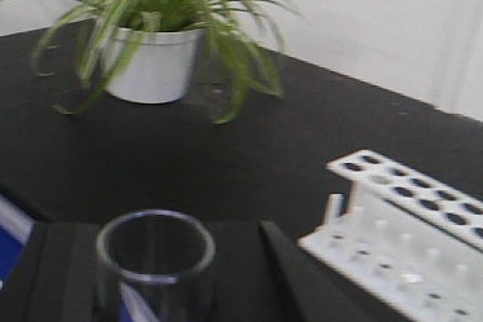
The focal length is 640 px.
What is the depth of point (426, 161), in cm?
93.3
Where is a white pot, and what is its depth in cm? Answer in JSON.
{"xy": [157, 74], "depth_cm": 101.5}
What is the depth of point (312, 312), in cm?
8.6
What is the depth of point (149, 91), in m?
1.030
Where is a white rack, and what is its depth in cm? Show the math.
Position in the image: (448, 283)
Endpoints: (400, 312), (462, 193)
Size in pixels = sqrt((462 - 400)**2 + (312 - 193)**2) = 134 px
True size ~ 13.7 cm
Distance = focal length * true size / size in pixels = 640 * 13.7 / 134 = 65.4 cm
